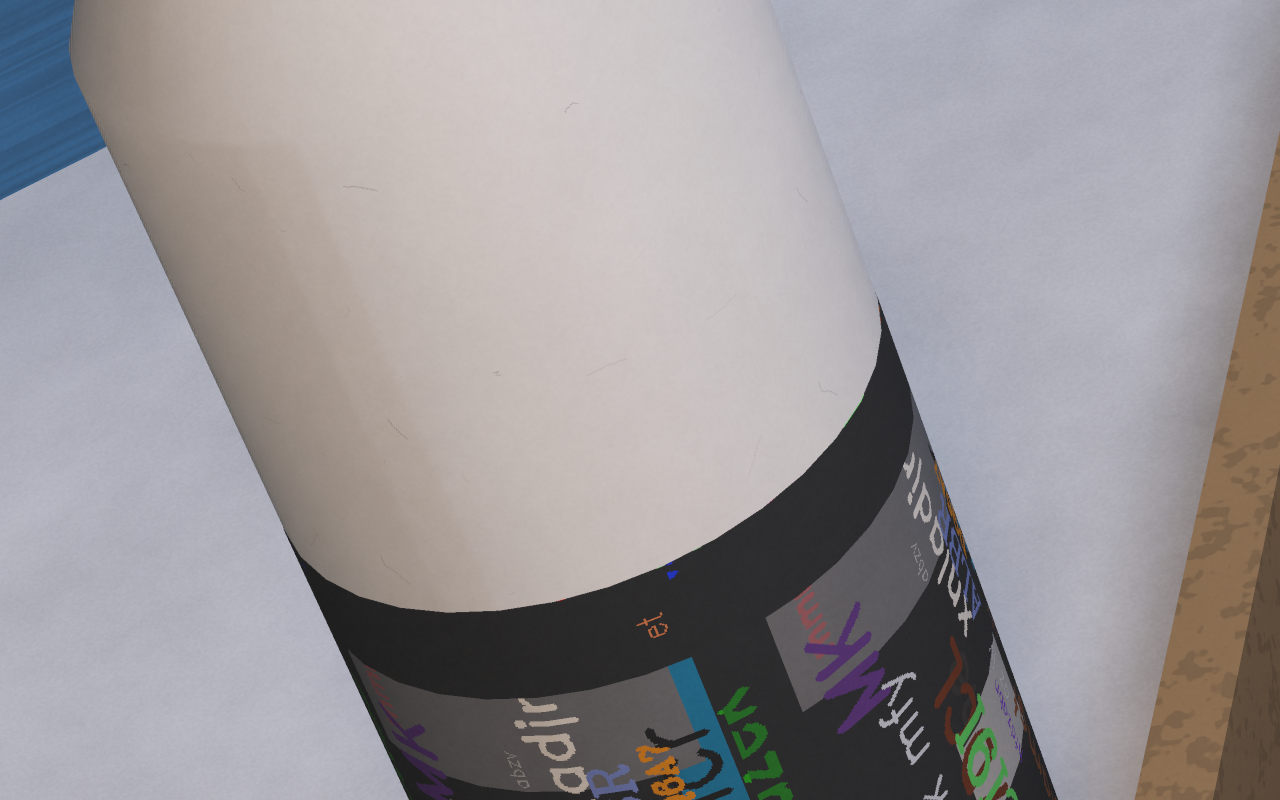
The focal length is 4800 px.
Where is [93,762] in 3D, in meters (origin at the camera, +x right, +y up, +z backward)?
(-0.102, -0.068, -0.899)

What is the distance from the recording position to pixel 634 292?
0.607 meters

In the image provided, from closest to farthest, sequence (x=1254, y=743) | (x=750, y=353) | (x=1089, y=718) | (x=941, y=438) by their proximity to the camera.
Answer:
1. (x=750, y=353)
2. (x=1254, y=743)
3. (x=1089, y=718)
4. (x=941, y=438)

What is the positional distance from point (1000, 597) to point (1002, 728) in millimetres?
170

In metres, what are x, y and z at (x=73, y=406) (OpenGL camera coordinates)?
(-0.118, -0.001, -0.999)

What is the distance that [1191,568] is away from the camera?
72.1 cm

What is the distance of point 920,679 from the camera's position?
26.02 inches

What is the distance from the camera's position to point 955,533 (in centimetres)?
67.5

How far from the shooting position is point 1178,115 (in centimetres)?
95.5

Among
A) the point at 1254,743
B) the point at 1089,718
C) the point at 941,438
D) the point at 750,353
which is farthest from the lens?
the point at 941,438

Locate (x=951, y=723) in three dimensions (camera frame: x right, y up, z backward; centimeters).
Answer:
(4.3, -4.5, -66.9)

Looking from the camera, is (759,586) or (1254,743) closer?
(759,586)

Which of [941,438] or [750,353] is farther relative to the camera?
[941,438]

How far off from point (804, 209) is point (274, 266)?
7.2 cm

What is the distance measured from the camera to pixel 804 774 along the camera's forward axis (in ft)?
2.139

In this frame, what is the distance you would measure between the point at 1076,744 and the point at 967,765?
0.145 meters

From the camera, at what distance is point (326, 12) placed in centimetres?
58.4

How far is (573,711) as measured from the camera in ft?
2.101

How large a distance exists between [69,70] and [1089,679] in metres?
0.339

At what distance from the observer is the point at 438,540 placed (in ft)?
2.054

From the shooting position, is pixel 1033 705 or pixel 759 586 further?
pixel 1033 705

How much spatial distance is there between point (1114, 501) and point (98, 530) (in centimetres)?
21.6

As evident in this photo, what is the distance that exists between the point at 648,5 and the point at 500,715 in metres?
0.106
